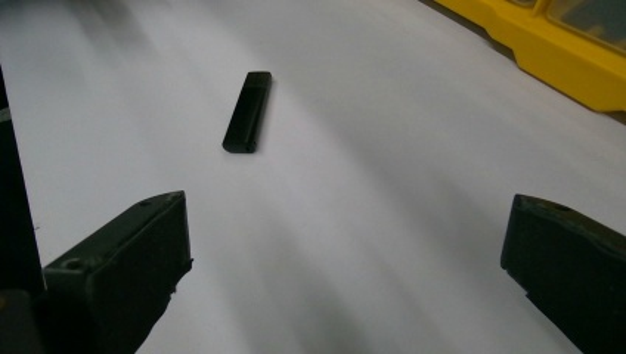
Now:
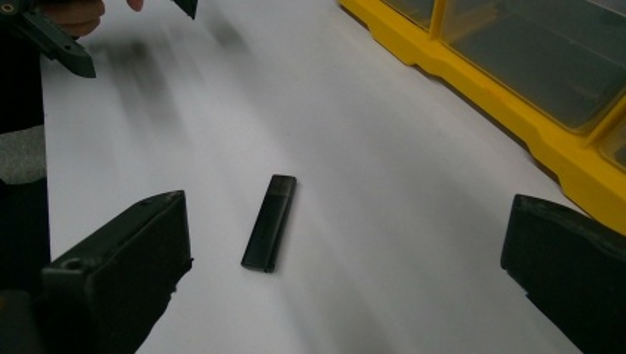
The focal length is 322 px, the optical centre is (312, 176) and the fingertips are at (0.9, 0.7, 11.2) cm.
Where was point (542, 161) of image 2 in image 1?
[499, 39]
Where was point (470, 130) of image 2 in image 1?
[432, 26]
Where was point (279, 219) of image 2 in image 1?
[257, 105]
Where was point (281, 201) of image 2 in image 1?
[257, 92]
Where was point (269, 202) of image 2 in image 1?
[246, 93]
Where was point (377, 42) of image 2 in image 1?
out of view
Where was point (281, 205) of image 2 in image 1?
[258, 95]
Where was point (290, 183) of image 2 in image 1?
[265, 77]
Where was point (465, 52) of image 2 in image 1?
out of view
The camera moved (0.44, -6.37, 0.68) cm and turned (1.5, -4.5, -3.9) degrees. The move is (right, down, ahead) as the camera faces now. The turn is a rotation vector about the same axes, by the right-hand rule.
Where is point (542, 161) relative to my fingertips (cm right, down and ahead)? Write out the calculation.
Same point in image 1: (499, 39)
Lens distortion: small
With the camera's turn undone = (499, 39) rotated by (-1.5, 4.5, 3.9) degrees = (541, 56)
Disparity in y = 56 - 161 = -105 px
Pixels from centre = 56 - 176 = -120 px
Depth = (focal length * move down - pixels from centre * move ahead) / disparity = (322 * (-6.37) - (-120) * 0.68) / (-105) = (-2051.14 - (-81.6)) / (-105) = -1969.54 / (-105) = 18.8 cm
Right of the camera ≈ 13.6 cm
Down from the camera ≈ -0.9 cm
From the fingertips = (right, down, depth) - fingertips = (13.6, -0.9, 18.8) - (0.9, 0.7, 11.2) = (12.7, -1.6, 7.6) cm
If I closed now, would that point be between the fingertips? no
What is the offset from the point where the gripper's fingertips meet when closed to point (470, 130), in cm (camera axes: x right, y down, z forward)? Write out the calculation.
Same point in image 1: (432, 26)
Lens distortion: small
With the camera's turn undone = (432, 26) rotated by (-1.5, 4.5, 3.9) degrees = (470, 41)
Disparity in y = 41 - 130 = -89 px
Pixels from centre = 41 - 176 = -135 px
Depth = (focal length * move down - pixels from centre * move ahead) / disparity = (322 * (-6.37) - (-135) * 0.68) / (-89) = (-2051.14 - (-91.8)) / (-89) = -1959.34 / (-89) = 22.0 cm
Right of the camera = (x - centre x) * depth / focal length = (470 - 312) * 22.0 / 322 = 10.8 cm
Down from the camera = (y - centre y) * depth / focal length = (130 - 176) * 22.0 / 322 = -3.1 cm
From the fingertips = (right, down, depth) - fingertips = (10.8, -3.1, 22.0) - (0.9, 0.7, 11.2) = (9.9, -3.8, 10.8) cm
If I closed now, would that point be between the fingertips? no
